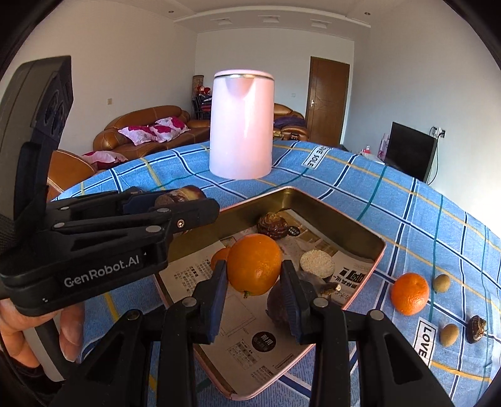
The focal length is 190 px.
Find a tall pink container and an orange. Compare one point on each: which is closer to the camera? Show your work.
Tall pink container: at (242, 94), depth: about 28.2 cm
Orange: at (254, 259), depth: about 10.7 cm
Comparison: 10.7 < 28.2
Answer: orange
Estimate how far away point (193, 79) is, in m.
3.421
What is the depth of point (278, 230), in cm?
21.6
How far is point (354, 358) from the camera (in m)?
0.109
